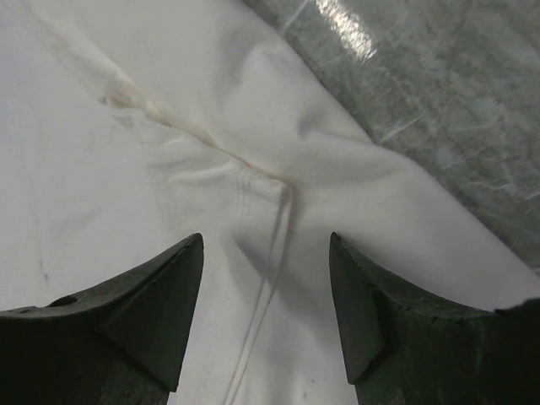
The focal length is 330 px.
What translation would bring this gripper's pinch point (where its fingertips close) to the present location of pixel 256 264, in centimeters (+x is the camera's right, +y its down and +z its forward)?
(-0.5, 1.4, 2.0)

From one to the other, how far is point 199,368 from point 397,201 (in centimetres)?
16.6

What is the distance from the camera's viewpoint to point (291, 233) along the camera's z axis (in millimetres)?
159

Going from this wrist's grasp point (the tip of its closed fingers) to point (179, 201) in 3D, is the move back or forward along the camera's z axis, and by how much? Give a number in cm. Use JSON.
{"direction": "forward", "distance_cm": 2.8}

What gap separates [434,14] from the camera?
12.2cm

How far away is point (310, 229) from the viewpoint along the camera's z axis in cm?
15.4

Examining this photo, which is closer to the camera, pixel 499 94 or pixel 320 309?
pixel 499 94

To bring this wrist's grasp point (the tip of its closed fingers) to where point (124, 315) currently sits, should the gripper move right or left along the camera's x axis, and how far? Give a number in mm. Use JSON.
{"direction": "left", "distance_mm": 29}

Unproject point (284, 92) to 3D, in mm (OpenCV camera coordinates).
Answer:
(3, -44, 134)

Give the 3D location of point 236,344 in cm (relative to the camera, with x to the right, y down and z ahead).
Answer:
(-2.3, 8.3, 19.1)

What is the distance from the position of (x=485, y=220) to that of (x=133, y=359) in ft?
0.444

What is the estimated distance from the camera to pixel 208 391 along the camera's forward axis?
0.711ft

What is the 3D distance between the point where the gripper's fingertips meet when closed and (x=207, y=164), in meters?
0.046

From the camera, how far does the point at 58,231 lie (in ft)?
0.742

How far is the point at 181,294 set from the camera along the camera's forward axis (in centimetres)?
11.5

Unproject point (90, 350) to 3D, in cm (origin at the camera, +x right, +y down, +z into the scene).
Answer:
(-3.5, 2.8, 6.1)

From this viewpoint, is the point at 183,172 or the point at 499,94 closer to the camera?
the point at 499,94

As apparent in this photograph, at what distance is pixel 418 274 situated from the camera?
0.457ft

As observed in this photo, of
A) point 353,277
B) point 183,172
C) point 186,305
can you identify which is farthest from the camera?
point 183,172

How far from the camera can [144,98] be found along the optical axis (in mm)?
168

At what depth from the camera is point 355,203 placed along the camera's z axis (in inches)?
5.64

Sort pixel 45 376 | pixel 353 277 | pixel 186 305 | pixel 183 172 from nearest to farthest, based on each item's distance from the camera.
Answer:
pixel 45 376, pixel 353 277, pixel 186 305, pixel 183 172

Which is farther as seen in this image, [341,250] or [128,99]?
[128,99]

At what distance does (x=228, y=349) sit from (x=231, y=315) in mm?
25

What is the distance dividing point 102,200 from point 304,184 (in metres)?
0.131

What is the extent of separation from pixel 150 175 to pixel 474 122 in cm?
15.4
